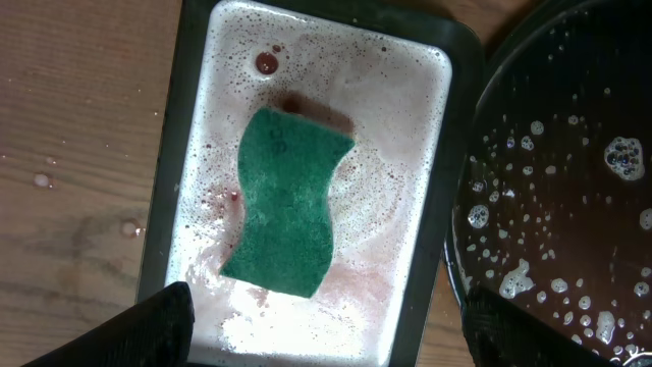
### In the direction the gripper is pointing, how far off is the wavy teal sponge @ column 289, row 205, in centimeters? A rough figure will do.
approximately 12 cm

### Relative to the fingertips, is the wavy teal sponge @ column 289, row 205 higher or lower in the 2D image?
higher

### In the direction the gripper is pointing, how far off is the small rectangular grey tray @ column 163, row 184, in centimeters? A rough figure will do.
approximately 13 cm

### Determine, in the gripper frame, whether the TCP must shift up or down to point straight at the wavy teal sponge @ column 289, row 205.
down

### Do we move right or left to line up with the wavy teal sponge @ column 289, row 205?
left

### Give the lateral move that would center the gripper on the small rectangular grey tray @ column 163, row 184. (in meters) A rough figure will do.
left 0.11 m

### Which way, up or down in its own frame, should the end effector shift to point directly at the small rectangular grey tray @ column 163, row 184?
down

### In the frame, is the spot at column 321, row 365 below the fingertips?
yes

